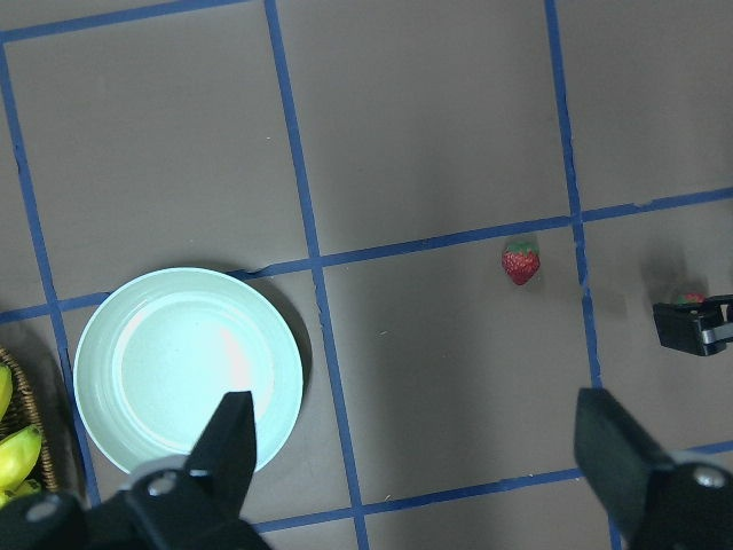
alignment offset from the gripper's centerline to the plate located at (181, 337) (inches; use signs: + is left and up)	(+7.3, -3.1)
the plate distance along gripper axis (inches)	11.3
